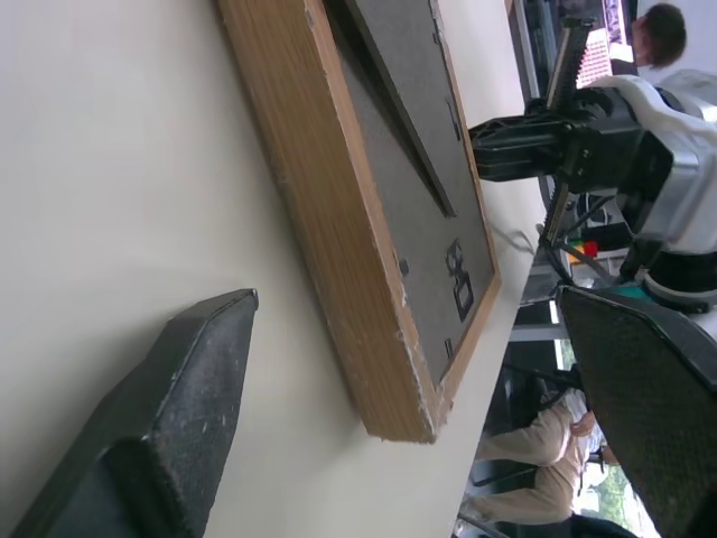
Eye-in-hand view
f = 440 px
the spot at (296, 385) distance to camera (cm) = 11.5
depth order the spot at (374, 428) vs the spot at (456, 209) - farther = spot at (456, 209)
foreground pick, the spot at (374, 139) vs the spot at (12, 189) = spot at (12, 189)
